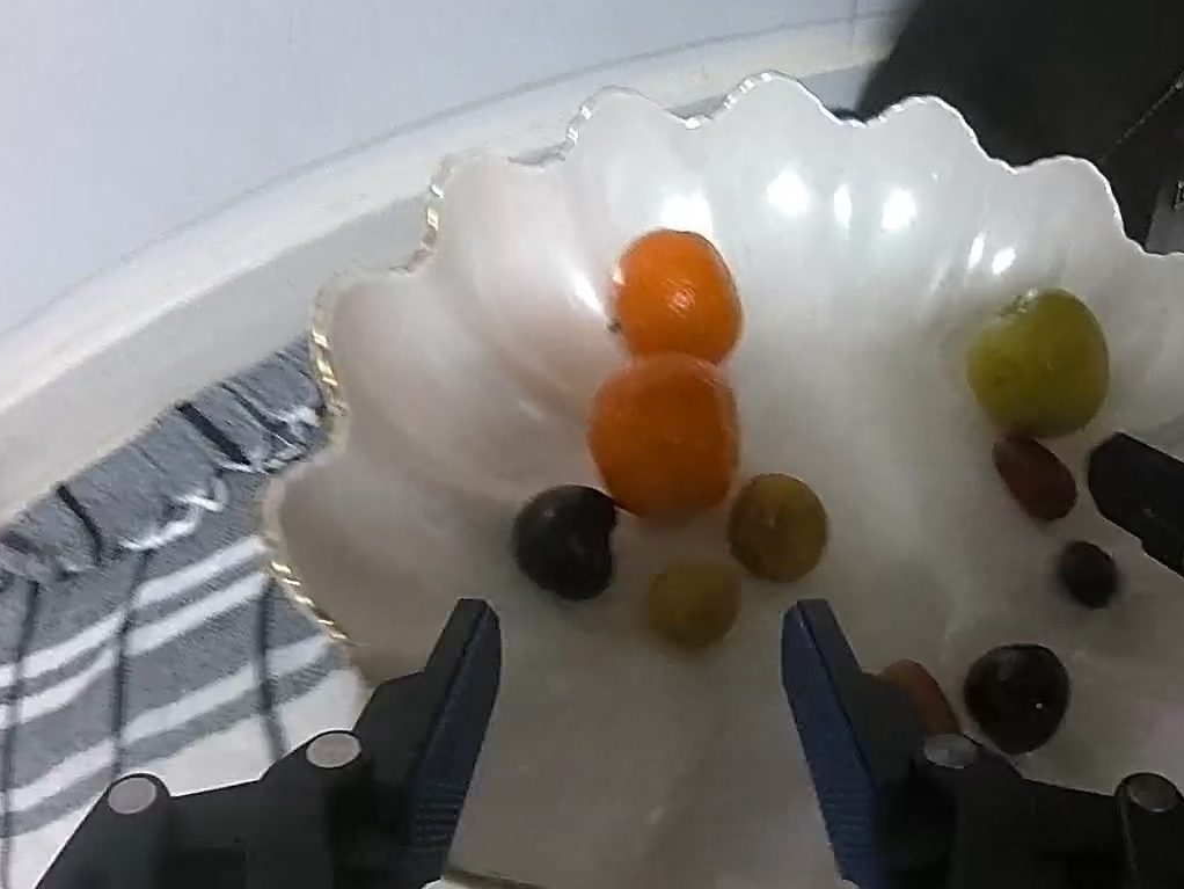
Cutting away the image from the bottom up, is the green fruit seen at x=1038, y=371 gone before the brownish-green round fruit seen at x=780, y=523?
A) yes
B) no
B)
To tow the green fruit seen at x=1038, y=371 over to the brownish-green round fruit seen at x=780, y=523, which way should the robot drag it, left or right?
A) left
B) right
A)
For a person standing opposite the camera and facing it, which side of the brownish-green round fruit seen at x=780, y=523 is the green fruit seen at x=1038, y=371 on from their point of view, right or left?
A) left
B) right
A)
